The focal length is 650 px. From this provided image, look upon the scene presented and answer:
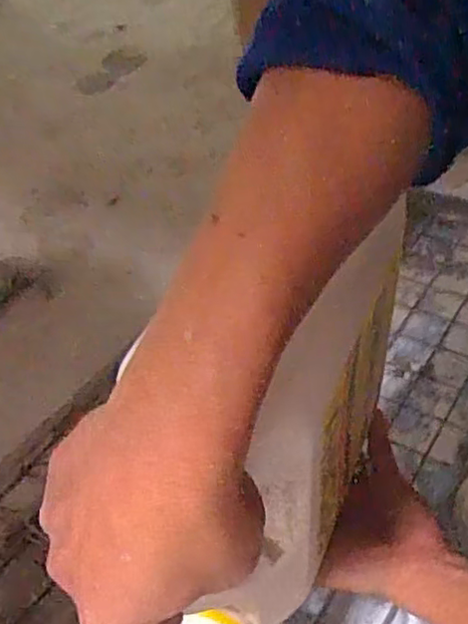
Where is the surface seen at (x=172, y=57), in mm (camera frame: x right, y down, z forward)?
(-134, -580, 1586)

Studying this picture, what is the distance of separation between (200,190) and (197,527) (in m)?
1.088

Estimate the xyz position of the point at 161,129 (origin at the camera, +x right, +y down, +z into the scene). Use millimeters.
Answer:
(-132, -343, 1299)

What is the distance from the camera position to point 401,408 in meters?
0.734

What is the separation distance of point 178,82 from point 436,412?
1.014 m

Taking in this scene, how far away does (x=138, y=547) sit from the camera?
0.700 ft

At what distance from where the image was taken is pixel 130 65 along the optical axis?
1.533 metres

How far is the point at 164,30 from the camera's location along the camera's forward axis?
1.705 m

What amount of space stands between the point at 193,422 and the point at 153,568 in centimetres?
5.3

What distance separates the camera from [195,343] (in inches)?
8.36

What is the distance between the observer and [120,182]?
47.66 inches

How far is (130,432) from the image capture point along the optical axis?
8.34 inches

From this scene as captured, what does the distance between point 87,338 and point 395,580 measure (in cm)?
57.4

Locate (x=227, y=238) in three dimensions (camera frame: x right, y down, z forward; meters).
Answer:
(-0.001, -0.024, 0.223)

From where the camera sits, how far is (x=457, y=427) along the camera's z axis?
0.693 meters

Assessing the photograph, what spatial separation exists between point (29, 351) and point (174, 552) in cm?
70.1

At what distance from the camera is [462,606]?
35.3 cm

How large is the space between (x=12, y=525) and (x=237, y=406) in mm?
544
